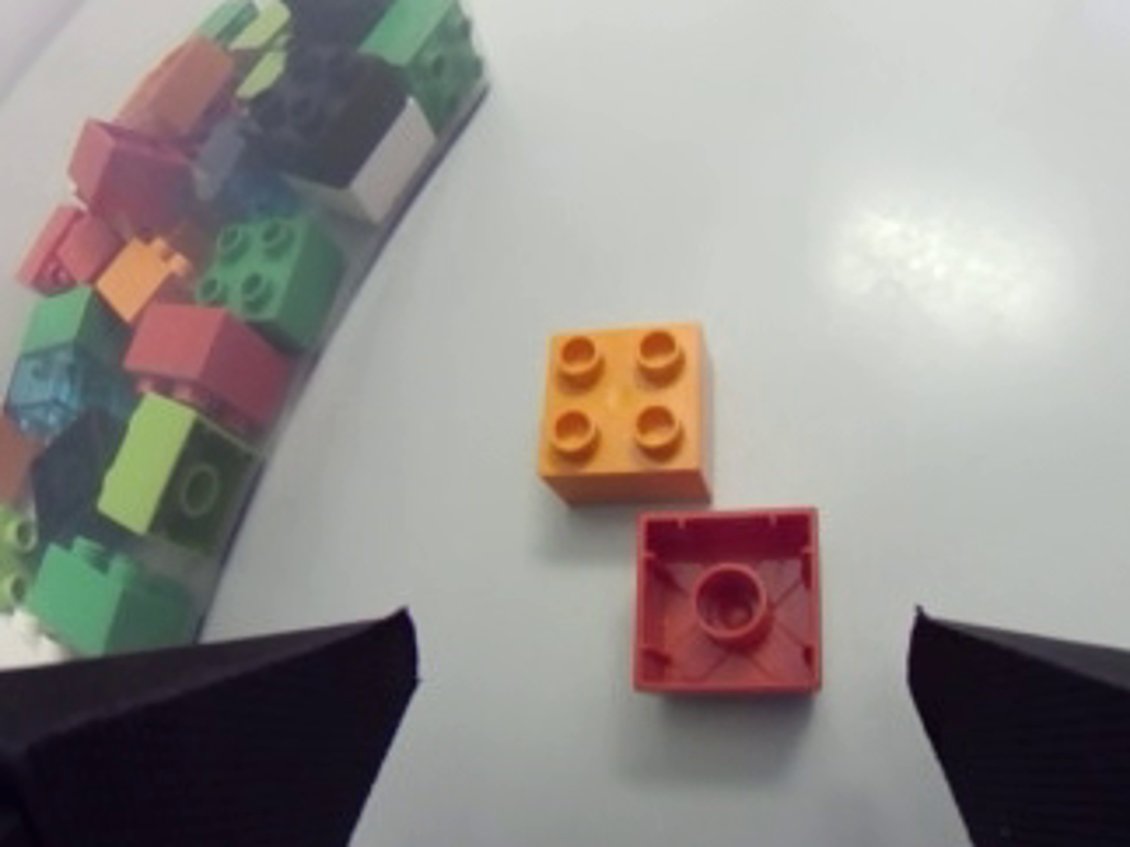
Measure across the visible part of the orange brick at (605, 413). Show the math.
True size ≈ 3.1 cm
Opposite edges: (545, 416), (706, 410)
Apparent size = √((706 − 545)² + (416 − 410)²) = 161 px
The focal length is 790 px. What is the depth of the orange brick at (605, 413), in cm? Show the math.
Depth = focal length × true size / apparent size = 790 × 3.1 / 161 = 15.2 cm
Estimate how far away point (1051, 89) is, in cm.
18.8
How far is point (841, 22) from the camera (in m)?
0.210
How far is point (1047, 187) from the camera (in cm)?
17.6
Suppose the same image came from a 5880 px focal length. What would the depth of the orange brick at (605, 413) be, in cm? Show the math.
Depth = focal length × true size / apparent size = 5880 × 3.1 / 161 = 113.2 cm
